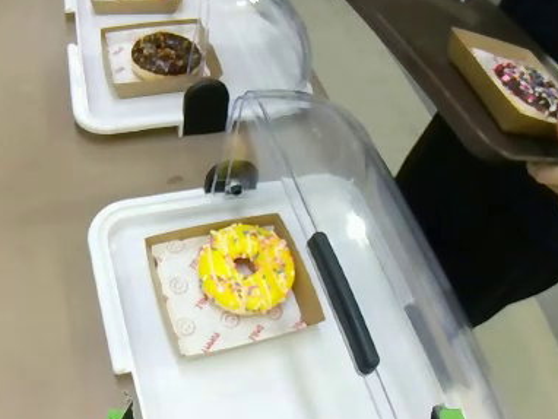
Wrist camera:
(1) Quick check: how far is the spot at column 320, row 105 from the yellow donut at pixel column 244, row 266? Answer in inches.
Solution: 6.6 in
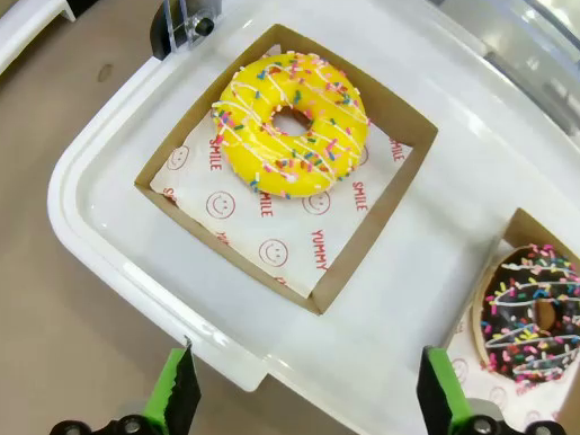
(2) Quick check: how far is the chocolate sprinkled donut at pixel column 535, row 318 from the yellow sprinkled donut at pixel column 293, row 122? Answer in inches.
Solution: 8.0 in
